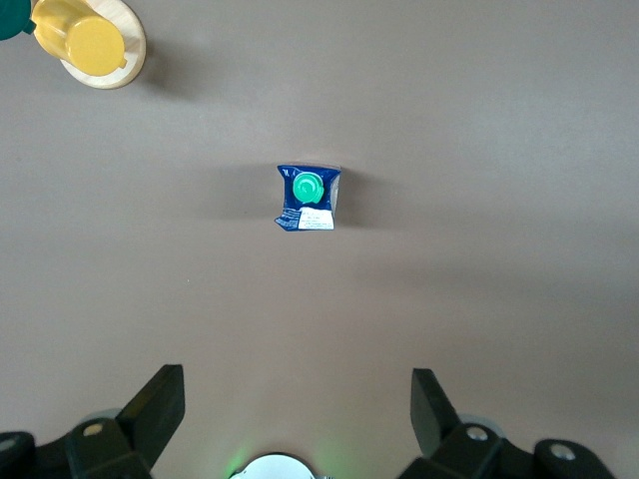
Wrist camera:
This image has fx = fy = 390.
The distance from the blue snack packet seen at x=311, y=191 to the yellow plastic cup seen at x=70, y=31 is 321 mm.
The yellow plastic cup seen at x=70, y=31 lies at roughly 424 mm from the camera.
